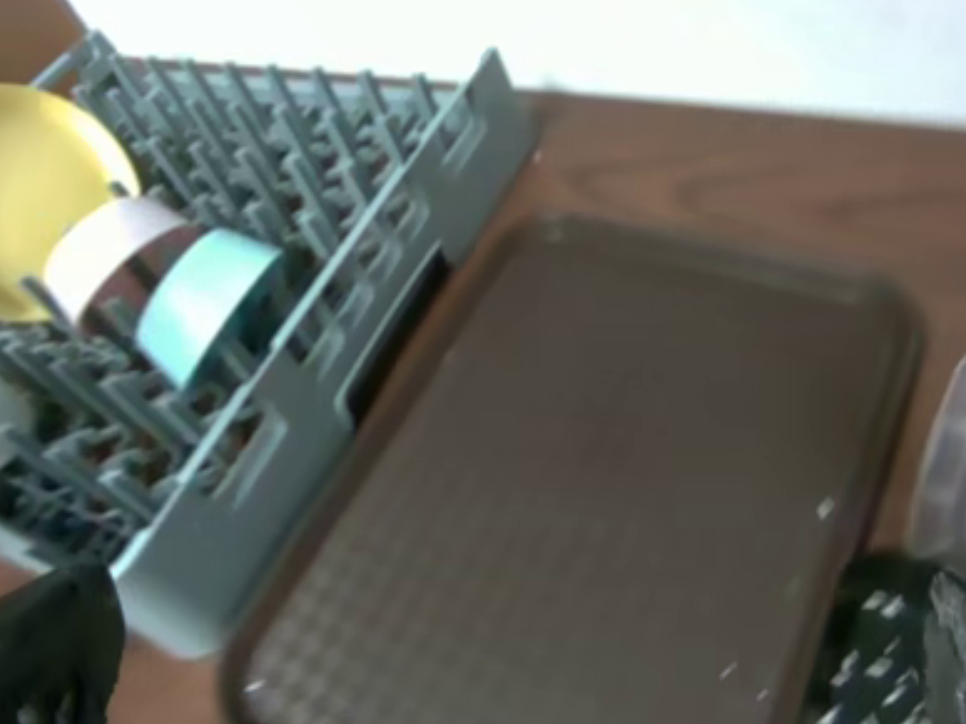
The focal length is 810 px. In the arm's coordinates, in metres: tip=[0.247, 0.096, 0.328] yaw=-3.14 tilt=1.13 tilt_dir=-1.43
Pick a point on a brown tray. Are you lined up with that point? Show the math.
Brown tray: at (541, 618)
Going straight down, the gripper lands: below the picture
Error right in the picture ≈ -0.084 m
Error up in the picture ≈ 0.127 m
Picture right, in the arm's axes = (cos(yaw), sin(yaw)) = (cos(-3.14), sin(-3.14)) = (-1.000, -0.002)
Picture up, in the arm's axes = (-sin(yaw), cos(yaw)) = (0.002, -1.000)
Move = error right × picture right + error up × picture up = -0.084 × (-1.000, -0.002) + 0.127 × (0.002, -1.000) = (0.084, -0.127) m
Goal = tip + move = (0.247, 0.096) + (0.084, -0.127) = (0.331, -0.031) m
Distance to move = √(0.084² + (-0.127)²) = 0.152 m
Lined up (within 0.02 m)? 0.152 ≥ 0.02, so no
